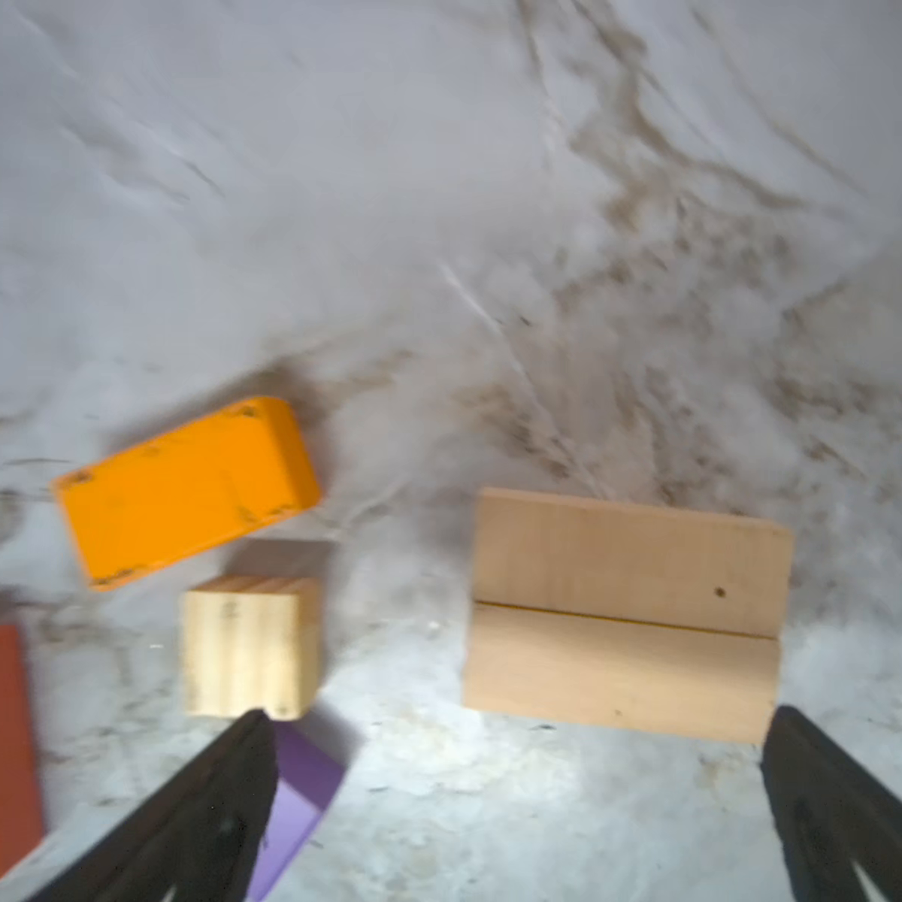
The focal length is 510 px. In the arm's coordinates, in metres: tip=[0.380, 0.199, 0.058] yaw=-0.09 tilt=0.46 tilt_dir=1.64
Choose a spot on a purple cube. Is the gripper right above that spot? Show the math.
Purple cube: at (309, 775)
Spot straight below the gripper: (524, 667)
Gap right in the picture ≈ -0.057 m
Gap up in the picture ≈ -0.030 m
Picture right, in the arm's axes = (cos(yaw), sin(yaw)) = (cos(-0.09), sin(-0.09)) = (0.996, -0.090)
Picture up, in the arm's axes = (-sin(yaw), cos(yaw)) = (0.090, 0.996)
Move = gap right * picture right + gap up * picture up = -0.057 * (0.996, -0.090) + (-0.030) * (0.090, 0.996) = (-0.059, -0.025) m
Target = tip + move = (0.380, 0.199) + (-0.059, -0.025) = (0.321, 0.174) m
Length of the move = sqrt((-0.059)^2 + (-0.025)^2) = 0.064 m
Lined up (within 0.02 m)? 0.064 >= 0.02, so no
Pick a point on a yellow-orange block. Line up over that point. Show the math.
Yellow-orange block: at (219, 477)
Spot straight below the gripper: (524, 667)
Gap right in the picture ≈ -0.074 m
Gap up in the picture ≈ 0.043 m
Picture right, in the arm's axes = (cos(yaw), sin(yaw)) = (cos(-0.09), sin(-0.09)) = (0.996, -0.090)
Picture up, in the arm's axes = (-sin(yaw), cos(yaw)) = (0.090, 0.996)
Move = gap right * picture right + gap up * picture up = -0.074 * (0.996, -0.090) + 0.043 * (0.090, 0.996) = (-0.070, 0.049) m
Target = tip + move = (0.380, 0.199) + (-0.070, 0.049) = (0.310, 0.248) m
Length of the move = sqrt((-0.070)^2 + 0.049^2) = 0.085 m
Already lined up (within 0.02 m)? 0.085 >= 0.02, so no
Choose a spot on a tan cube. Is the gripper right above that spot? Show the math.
Tan cube: at (249, 618)
Spot straight below the gripper: (524, 667)
Gap right in the picture ≈ -0.067 m
Gap up in the picture ≈ 0.010 m
Picture right, in the arm's axes = (cos(yaw), sin(yaw)) = (cos(-0.09), sin(-0.09)) = (0.996, -0.090)
Picture up, in the arm's axes = (-sin(yaw), cos(yaw)) = (0.090, 0.996)
Move = gap right * picture right + gap up * picture up = -0.067 * (0.996, -0.090) + 0.010 * (0.090, 0.996) = (-0.066, 0.016) m
Target = tip + move = (0.380, 0.199) + (-0.066, 0.016) = (0.314, 0.215) m
Length of the move = sqrt((-0.066)^2 + 0.016^2) = 0.068 m
Lined up (within 0.02 m)? 0.068 >= 0.02, so no
